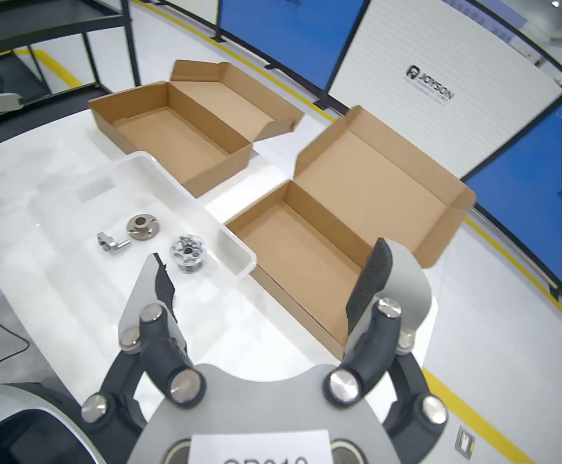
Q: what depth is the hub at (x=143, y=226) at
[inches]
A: That's 14.8 inches.
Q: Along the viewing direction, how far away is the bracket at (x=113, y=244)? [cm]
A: Estimated at 34.9 centimetres.
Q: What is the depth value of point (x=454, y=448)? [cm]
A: About 83.6 centimetres from the camera.
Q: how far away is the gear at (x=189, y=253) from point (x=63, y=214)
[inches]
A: Roughly 8.5 inches.
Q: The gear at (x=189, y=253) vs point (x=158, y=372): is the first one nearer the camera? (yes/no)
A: No.
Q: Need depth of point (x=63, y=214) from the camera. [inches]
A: 13.1 inches, roughly.
